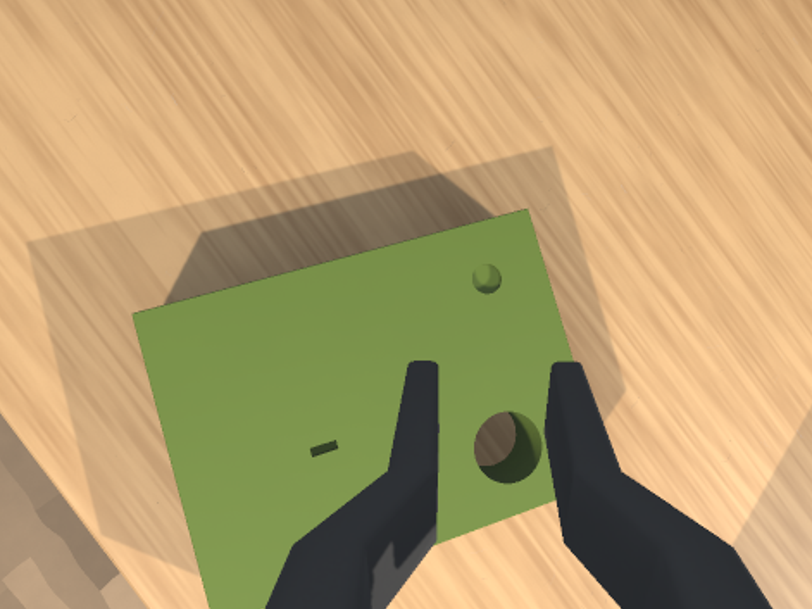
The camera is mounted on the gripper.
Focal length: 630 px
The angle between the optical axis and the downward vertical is 8°.
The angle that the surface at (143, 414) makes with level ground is 0°.
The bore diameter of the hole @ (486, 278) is 1.6cm.
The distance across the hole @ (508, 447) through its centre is 3.7cm.
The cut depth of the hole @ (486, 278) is 0.4cm.
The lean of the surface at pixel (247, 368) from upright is 90°.
